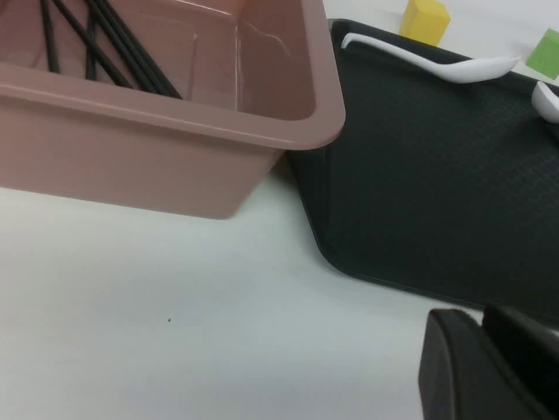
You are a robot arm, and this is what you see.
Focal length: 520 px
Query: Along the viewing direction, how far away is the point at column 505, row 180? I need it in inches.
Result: About 15.0 in from the camera.
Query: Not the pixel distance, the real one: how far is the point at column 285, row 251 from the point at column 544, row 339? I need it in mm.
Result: Approximately 193 mm.
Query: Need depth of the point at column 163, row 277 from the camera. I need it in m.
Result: It's 0.252 m away.
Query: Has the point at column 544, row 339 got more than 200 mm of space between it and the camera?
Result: Nope.
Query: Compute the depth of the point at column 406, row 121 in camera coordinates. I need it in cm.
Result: That's 39.4 cm.
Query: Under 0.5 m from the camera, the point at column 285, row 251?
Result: Yep.
